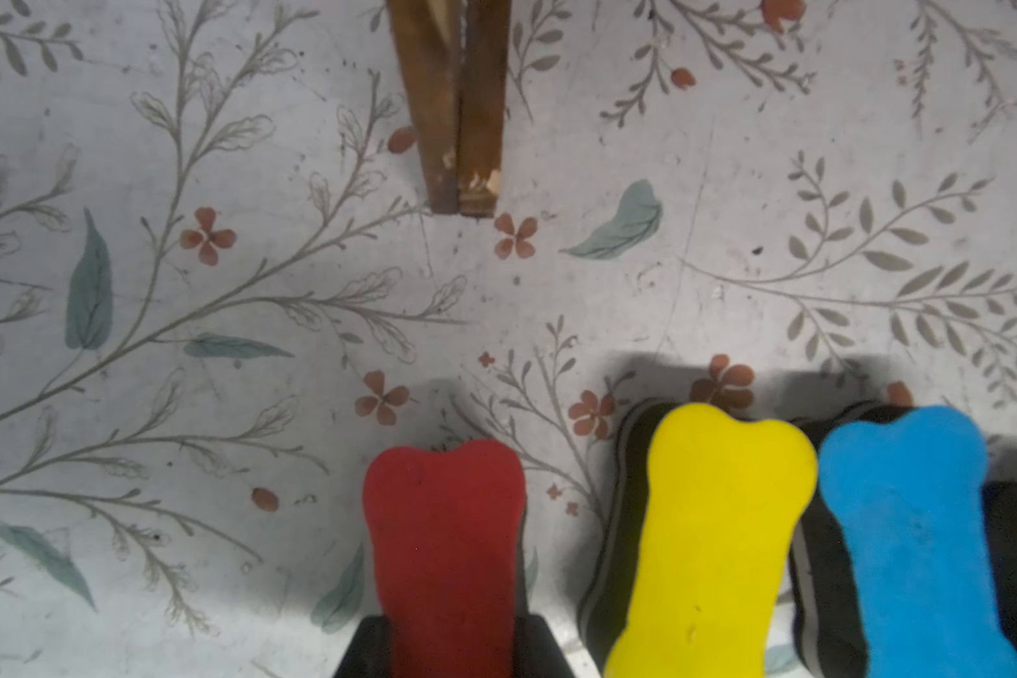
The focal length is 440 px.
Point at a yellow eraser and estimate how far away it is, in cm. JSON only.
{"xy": [731, 473], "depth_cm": 10.0}
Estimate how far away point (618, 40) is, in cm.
11.4
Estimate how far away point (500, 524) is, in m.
0.094
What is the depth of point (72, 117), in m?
0.117
